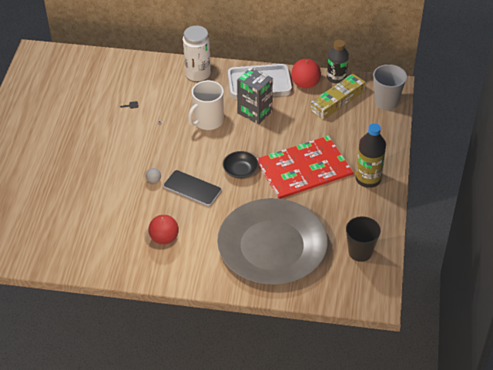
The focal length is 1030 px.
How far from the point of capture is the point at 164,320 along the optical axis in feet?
11.291

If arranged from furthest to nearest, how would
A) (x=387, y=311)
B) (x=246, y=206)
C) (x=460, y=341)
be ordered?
(x=460, y=341) > (x=246, y=206) > (x=387, y=311)

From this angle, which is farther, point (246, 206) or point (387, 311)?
point (246, 206)

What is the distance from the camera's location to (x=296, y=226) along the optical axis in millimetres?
2543

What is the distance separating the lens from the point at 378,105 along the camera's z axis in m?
2.825

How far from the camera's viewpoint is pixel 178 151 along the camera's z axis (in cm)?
272.4

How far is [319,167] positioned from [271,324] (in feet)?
3.019

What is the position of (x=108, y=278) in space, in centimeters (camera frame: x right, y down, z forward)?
(-32.9, 22.3, 244.5)

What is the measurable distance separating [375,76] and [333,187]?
36.4cm

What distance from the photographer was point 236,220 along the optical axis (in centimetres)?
254.4

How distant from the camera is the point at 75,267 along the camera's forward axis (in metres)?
2.467

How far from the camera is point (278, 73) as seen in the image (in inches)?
115.05

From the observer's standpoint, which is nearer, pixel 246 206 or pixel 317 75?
pixel 246 206

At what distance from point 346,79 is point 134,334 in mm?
1159

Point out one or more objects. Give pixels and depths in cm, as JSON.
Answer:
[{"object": "box", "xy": [254, 95], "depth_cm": 271.9}, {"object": "phone", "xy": [192, 188], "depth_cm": 262.5}]

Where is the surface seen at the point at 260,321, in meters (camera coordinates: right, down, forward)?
(0.048, 0.454, 3.438)

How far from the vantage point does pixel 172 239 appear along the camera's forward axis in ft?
8.144

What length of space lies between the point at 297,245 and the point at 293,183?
7.74 inches
